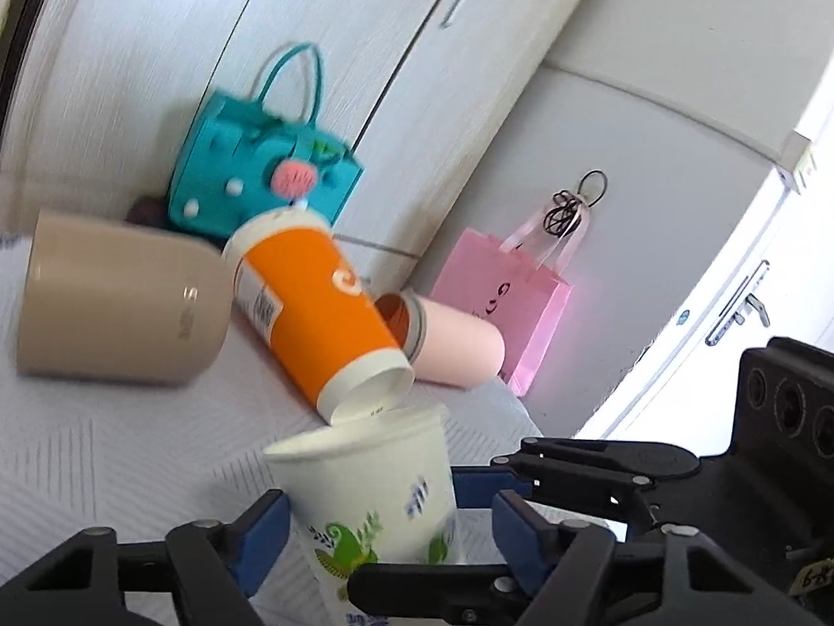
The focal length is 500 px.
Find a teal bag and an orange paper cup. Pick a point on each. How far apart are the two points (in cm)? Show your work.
Teal bag: pixel (261, 172), depth ≈ 72.8 cm
Orange paper cup: pixel (315, 319), depth ≈ 28.3 cm
Gap across the image ≈ 33.9 cm
Depth gap = 72.8 - 28.3 = 44.5 cm
Total distance = sqrt(gap across the image^2 + depth gap^2) = sqrt(33.9^2 + 44.5^2) = 55.9 cm
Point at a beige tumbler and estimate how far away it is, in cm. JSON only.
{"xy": [115, 305], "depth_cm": 19.0}
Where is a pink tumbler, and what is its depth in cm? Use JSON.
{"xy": [448, 352], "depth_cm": 37.6}
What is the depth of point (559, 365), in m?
0.973
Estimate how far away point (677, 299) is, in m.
0.780
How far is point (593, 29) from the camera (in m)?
0.931
